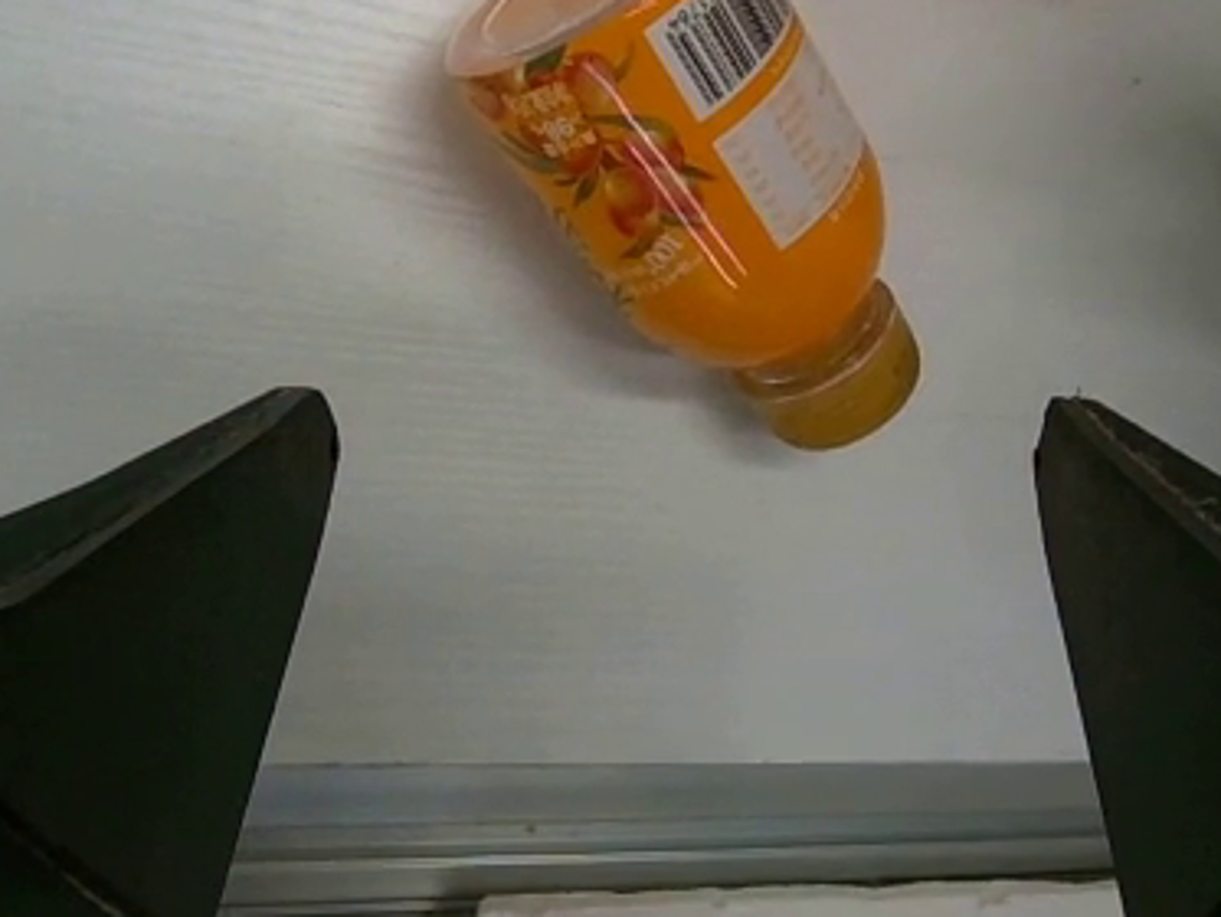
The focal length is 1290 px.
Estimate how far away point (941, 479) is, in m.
0.33
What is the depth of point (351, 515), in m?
0.28
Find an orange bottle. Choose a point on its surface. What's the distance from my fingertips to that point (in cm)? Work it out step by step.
Where the fingertips would meet: pixel (678, 422), depth: about 14.9 cm
Orange bottle: pixel (643, 70), depth: about 21.9 cm
Forward = object depth - fingertip depth = 21.9 - 14.9 = 7.0 cm
Right of the fingertips: about -0.9 cm
Down from the fingertips: about -5.2 cm
Straight-line distance = sqrt(forward^2 + right^2 + down^2) = sqrt(7.0^2 + (-0.9)^2 + (-5.2)^2) = 8.8 cm
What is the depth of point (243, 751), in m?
0.12
